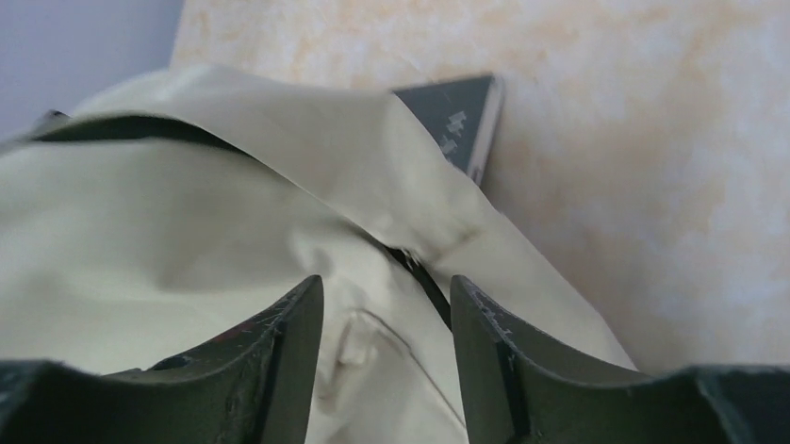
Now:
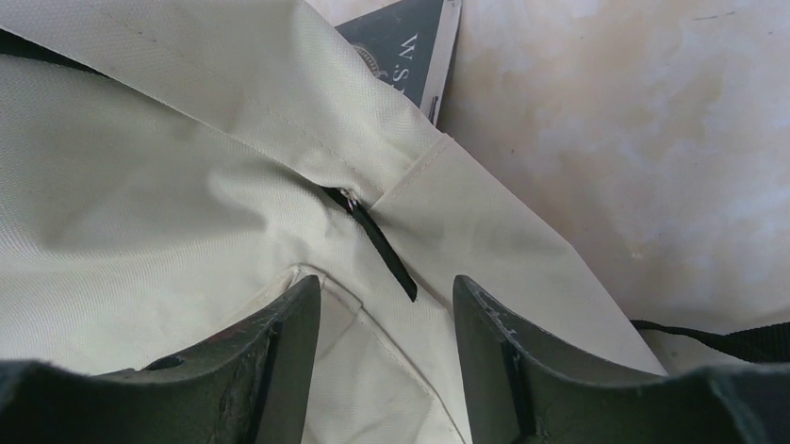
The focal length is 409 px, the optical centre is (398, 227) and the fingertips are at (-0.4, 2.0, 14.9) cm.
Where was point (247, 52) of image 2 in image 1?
[350, 139]
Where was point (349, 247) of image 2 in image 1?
[404, 298]
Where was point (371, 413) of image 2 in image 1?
out of view
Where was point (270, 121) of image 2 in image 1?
[357, 193]
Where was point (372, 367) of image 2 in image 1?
[415, 409]
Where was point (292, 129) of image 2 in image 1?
[372, 199]
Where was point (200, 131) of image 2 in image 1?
[297, 198]
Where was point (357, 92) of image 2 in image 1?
[431, 174]
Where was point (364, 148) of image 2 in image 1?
[429, 218]
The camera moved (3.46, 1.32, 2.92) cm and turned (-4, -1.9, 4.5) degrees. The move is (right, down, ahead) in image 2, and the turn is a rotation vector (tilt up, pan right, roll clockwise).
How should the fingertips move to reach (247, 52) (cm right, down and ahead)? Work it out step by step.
Match in image 1: (350, 139)
Lens distortion: small
With the camera's turn undone = (350, 139) rotated by (4, 1.9, -4.5) degrees = (355, 113)
Parallax in x = 355 - 247 = 108 px
Pixels from centre = 355 - 398 = -43 px
Depth = (focal length * move right - pixels from centre * move ahead) / parallax = (409 * 3.46 - (-43) * 2.92) / 108 = (1415.14 - (-125.56)) / 108 = 1540.7 / 108 = 14.3 cm
Right of the camera = (x - centre x) * depth / focal length = (247 - 398) * 14.3 / 409 = -5.3 cm
Down from the camera = (y - centre y) * depth / focal length = (52 - 227) * 14.3 / 409 = -6.1 cm
Offset = (right, down, depth) - fingertips = (-5.3, -6.1, 14.3) - (-0.4, 2.0, 14.9) = (-4.9, -8.1, -0.6) cm
Would the fingertips close on that exact spot? no
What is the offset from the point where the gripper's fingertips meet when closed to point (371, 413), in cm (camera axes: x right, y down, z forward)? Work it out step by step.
Match in image 1: out of view, so can't triangulate
Depth ≈ 18.7 cm
Right of the camera = (x - centre x) * depth / focal length = (371 - 398) * 18.7 / 409 = -1.2 cm
Down from the camera = (y - centre y) * depth / focal length = (413 - 227) * 18.7 / 409 = 8.5 cm
Offset = (right, down, depth) - fingertips = (-1.2, 8.5, 18.7) - (-0.4, 2.0, 14.9) = (-0.8, 6.5, 3.8) cm
Would the fingertips close on that exact spot? no
